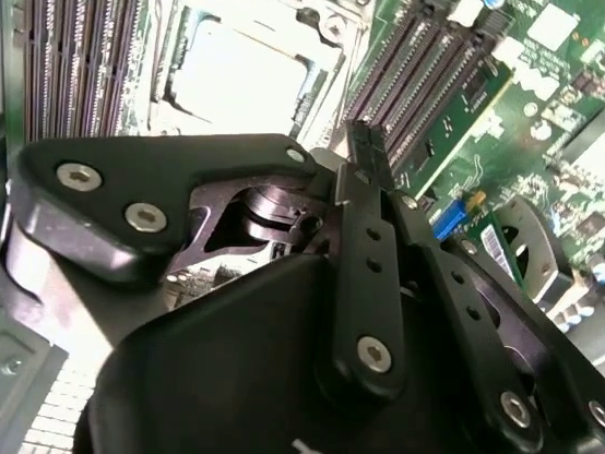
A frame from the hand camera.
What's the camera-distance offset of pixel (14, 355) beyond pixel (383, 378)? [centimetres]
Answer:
14.1 cm
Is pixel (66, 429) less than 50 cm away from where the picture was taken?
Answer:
yes
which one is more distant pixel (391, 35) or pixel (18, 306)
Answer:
pixel (391, 35)
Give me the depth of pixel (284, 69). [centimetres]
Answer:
16.4 cm
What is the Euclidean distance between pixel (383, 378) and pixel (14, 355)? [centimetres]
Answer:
20.9 cm
